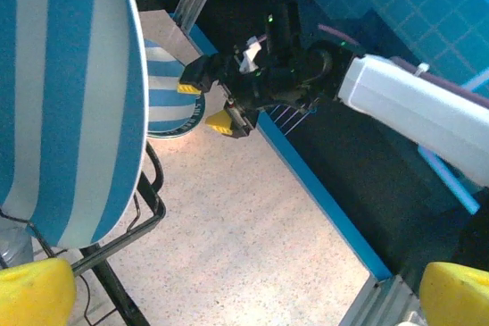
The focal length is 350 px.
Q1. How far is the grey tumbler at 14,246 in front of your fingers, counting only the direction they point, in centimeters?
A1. 12.7 cm or so.

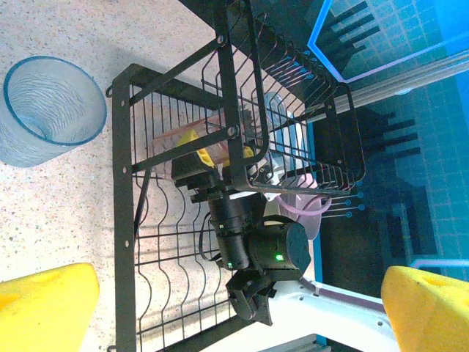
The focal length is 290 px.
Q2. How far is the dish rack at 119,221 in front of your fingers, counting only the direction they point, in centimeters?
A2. 23.6 cm or so.

